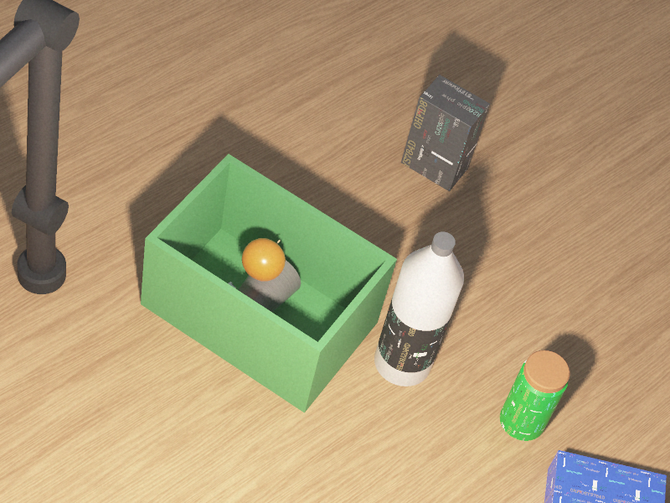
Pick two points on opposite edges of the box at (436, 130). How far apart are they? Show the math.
True size ≈ 10.8 cm
Opposite edges: (412, 122), (476, 144)
Size in the image = √((476 − 412)² + (144 − 122)²) = 68 px
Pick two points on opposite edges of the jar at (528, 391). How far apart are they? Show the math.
True size ≈ 6.7 cm
Opposite edges: (513, 384), (556, 406)
Size in the image = √((556 − 513)² + (406 − 384)²) = 48 px
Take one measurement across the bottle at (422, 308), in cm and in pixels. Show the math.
True size ≈ 8.6 cm
Opposite edges: (392, 297), (449, 319)
Size in the image = √((449 − 392)² + (319 − 297)²) = 61 px
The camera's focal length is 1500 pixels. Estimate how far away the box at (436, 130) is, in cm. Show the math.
Depth = focal length × true size ÷ size in the image = 1500 × 10.8 ÷ 68 = 238.2 cm
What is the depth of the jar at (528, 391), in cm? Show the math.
Depth = focal length × true size ÷ size in the image = 1500 × 6.7 ÷ 48 = 209.4 cm
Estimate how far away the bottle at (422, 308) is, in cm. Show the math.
Depth = focal length × true size ÷ size in the image = 1500 × 8.6 ÷ 61 = 211.5 cm
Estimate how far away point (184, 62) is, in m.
2.549
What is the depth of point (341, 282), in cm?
226.1
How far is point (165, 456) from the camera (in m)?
2.116
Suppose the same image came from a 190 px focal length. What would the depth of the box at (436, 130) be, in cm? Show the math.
Depth = focal length × true size ÷ size in the image = 190 × 10.8 ÷ 68 = 30.2 cm
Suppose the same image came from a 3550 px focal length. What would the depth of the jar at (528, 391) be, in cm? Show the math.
Depth = focal length × true size ÷ size in the image = 3550 × 6.7 ÷ 48 = 495.5 cm
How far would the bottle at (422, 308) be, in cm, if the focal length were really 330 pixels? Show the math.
Depth = focal length × true size ÷ size in the image = 330 × 8.6 ÷ 61 = 46.5 cm
